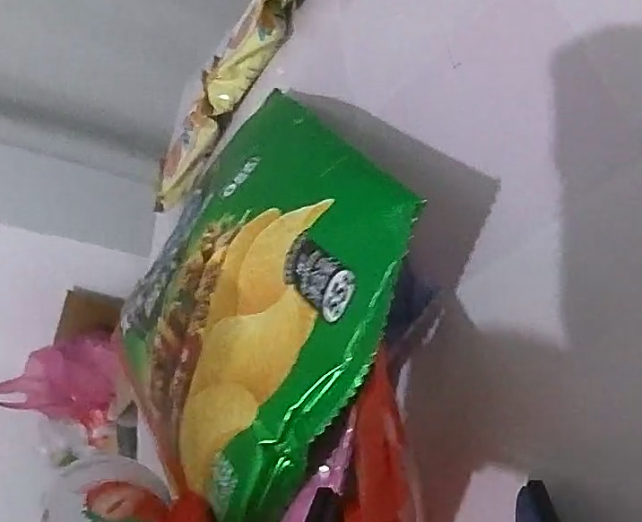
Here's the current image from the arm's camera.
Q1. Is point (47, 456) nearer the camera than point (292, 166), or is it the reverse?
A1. point (292, 166)

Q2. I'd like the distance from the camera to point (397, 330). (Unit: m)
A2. 0.167 m

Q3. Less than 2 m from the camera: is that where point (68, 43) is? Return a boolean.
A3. true

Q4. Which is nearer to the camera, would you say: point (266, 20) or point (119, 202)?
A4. point (266, 20)

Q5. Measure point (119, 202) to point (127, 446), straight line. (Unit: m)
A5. 0.550 m

